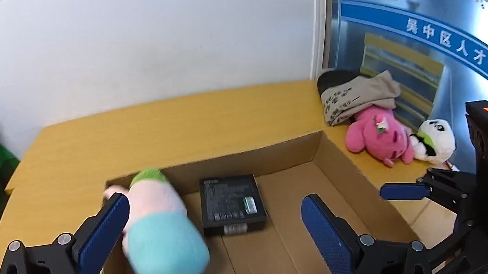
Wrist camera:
Q: Relative to the open cardboard box at (x=337, y=153), is steering to the left a move toward or away from it?
A. away from
B. toward
A: A.
Q: To keep the pink plush in the shot while discarding one half, right or left, which half goes?
A. right
B. left
A: B.
